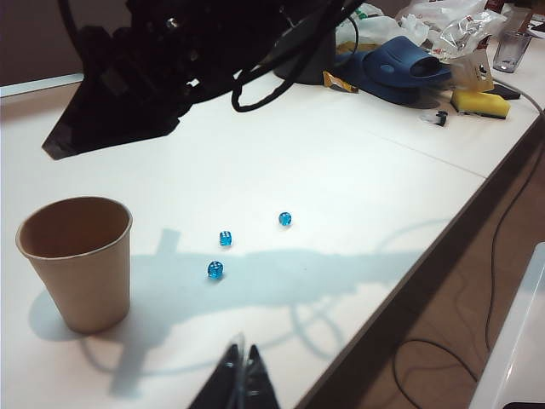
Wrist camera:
**Jaw opening for the yellow sponge?
1. 0.026 m
2. 0.084 m
3. 0.046 m
4. 0.014 m**
3

**teleop here, will the cup fit between the pads at 0.03 m open?
1. Yes
2. No**
2

**Please, the length of the cup?
1. 0.367 m
2. 0.199 m
3. 0.108 m**
3

**Please give distance of the yellow sponge seen at (482,102) from the blue dice seen at (226,239).
1. 0.173 m
2. 0.347 m
3. 1.396 m
4. 0.696 m**
4

